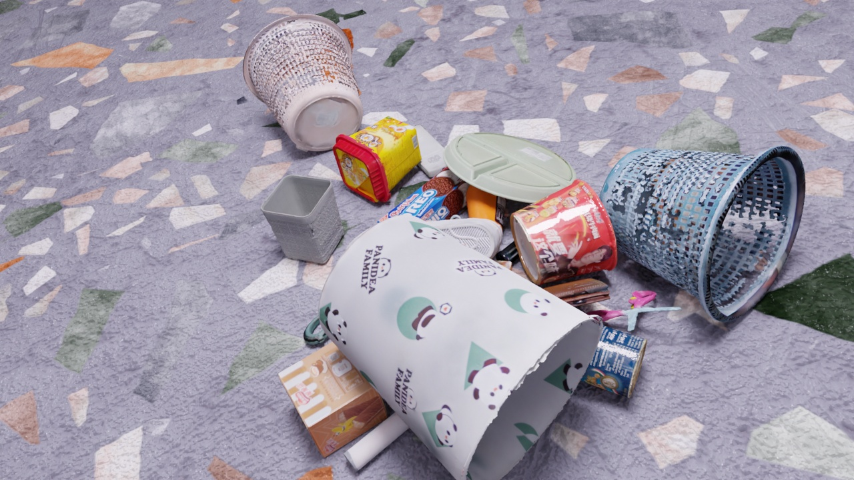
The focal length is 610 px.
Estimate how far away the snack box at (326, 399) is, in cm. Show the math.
Edges: (307, 355), (357, 437)
Physical size ~ 12.0 cm
Size in pixels = sqrt((357 - 307)**2 + (437 - 355)**2) = 96 px
Distance from the camera = focal length * physical size / size in pixels = 610 * 12.0 / 96 = 76.2 cm
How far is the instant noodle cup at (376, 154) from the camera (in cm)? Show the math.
Edges: (334, 157), (420, 157)
Physical size ~ 15.1 cm
Size in pixels = 420 - 334 = 86 px
Distance from the camera = focal length * physical size / size in pixels = 610 * 15.1 / 86 = 107.1 cm
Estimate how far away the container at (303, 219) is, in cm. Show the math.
Edges: (303, 176), (304, 261)
Physical size ~ 13.7 cm
Size in pixels = sqrt((304 - 303)**2 + (261 - 176)**2) = 85 px
Distance from the camera = focal length * physical size / size in pixels = 610 * 13.7 / 85 = 98.3 cm
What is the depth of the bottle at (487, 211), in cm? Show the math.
Edges: (497, 196), (493, 254)
Physical size ~ 9.1 cm
Size in pixels = sqrt((497 - 493)**2 + (254 - 196)**2) = 58 px
Distance from the camera = focal length * physical size / size in pixels = 610 * 9.1 / 58 = 95.7 cm
